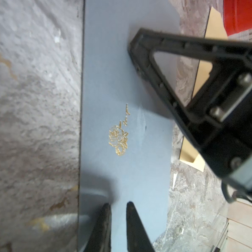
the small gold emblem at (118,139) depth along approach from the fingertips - 2 centimeters
